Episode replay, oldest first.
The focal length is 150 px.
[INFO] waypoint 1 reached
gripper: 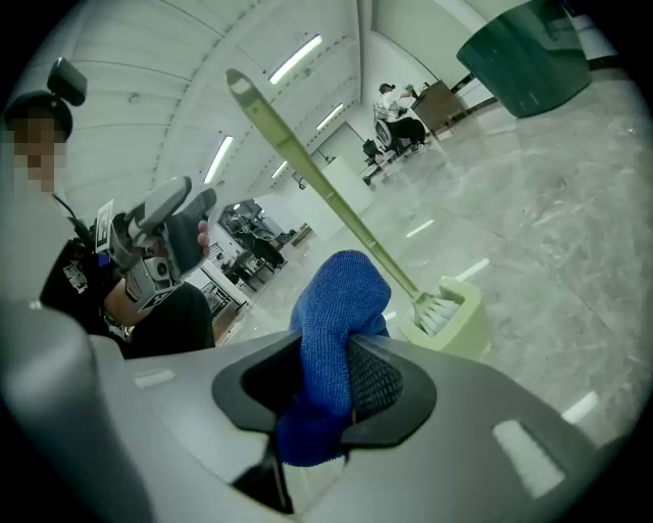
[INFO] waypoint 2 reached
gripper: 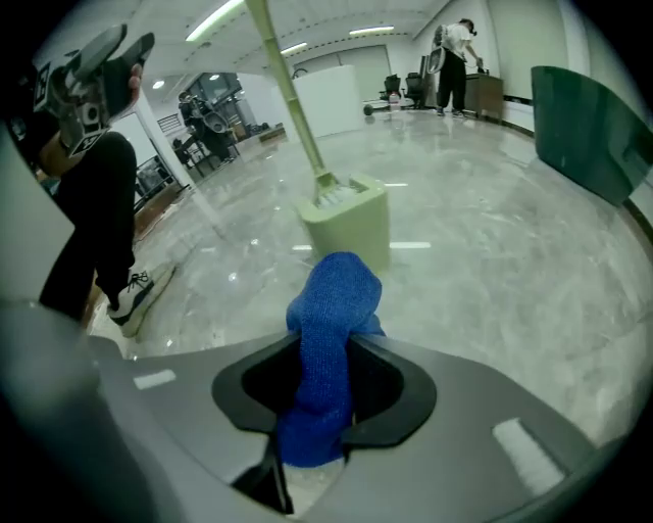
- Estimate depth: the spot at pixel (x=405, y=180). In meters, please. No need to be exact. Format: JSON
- {"result_m": 0.4}
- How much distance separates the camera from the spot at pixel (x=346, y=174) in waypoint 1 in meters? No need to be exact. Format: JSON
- {"result_m": 1.4}
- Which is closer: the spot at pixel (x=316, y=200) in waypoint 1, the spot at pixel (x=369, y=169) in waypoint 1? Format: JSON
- {"result": "spot at pixel (x=316, y=200) in waypoint 1"}
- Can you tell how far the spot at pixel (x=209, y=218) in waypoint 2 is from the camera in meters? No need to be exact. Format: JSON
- {"result_m": 0.6}
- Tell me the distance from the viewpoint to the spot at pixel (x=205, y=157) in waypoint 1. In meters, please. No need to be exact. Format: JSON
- {"result_m": 2.4}
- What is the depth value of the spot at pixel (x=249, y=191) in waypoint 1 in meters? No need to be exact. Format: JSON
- {"result_m": 5.0}
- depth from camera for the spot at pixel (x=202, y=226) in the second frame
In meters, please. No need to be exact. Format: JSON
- {"result_m": 0.5}
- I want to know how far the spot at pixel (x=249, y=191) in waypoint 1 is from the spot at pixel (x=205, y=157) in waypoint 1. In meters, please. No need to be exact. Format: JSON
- {"result_m": 2.7}
